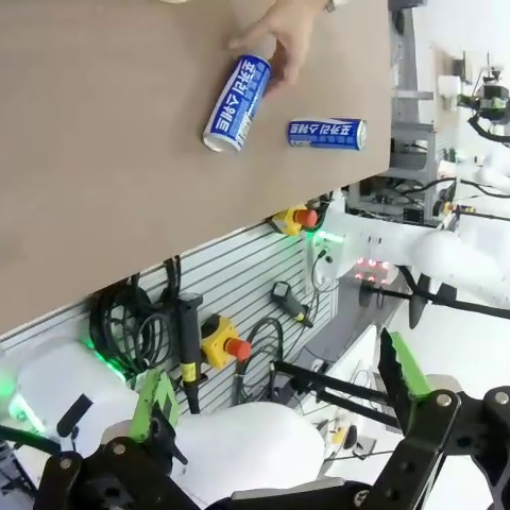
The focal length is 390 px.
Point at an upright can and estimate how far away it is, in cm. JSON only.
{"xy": [327, 134], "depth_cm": 59.1}
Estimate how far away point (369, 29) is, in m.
0.82
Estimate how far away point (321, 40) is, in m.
0.66
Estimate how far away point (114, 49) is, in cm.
35.2
